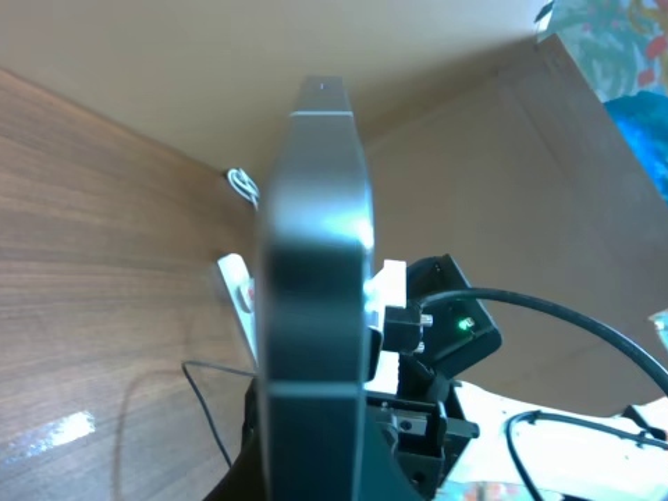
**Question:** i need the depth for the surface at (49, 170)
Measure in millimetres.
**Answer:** 465 mm

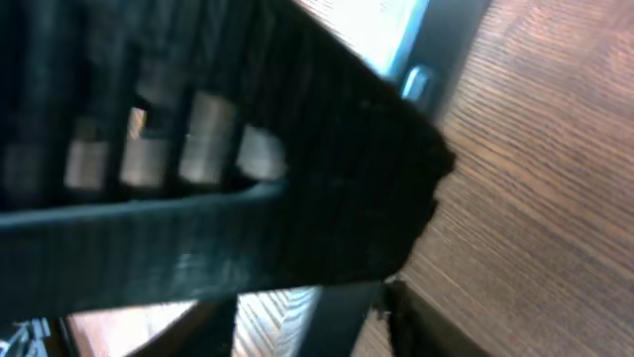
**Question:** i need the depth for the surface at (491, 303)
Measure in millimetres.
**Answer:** 144 mm

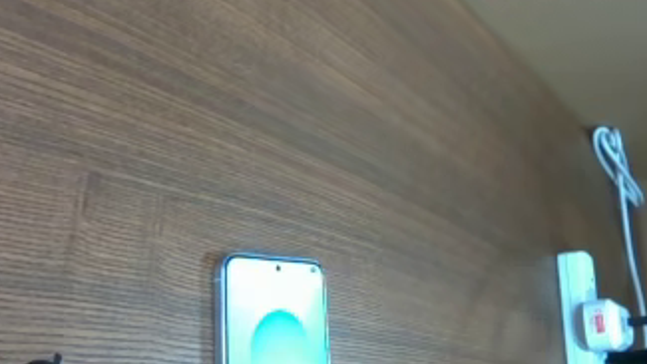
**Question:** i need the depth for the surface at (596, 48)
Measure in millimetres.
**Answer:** 681 mm

